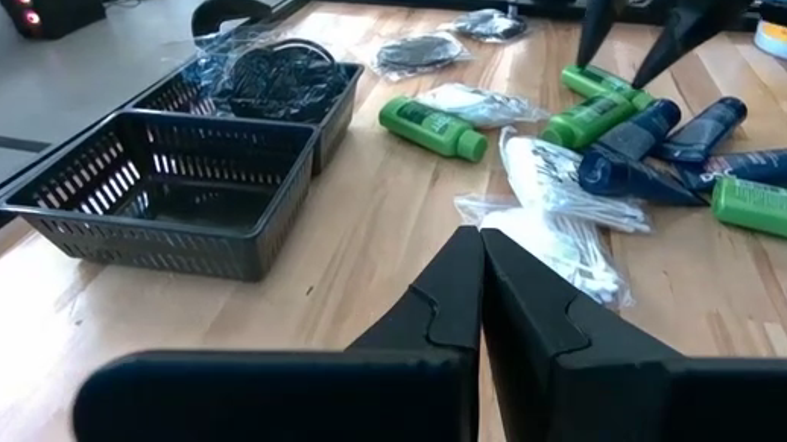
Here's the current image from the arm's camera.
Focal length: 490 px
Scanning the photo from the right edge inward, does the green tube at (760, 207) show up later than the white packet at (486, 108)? no
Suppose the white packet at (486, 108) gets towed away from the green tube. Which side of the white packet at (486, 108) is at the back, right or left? right
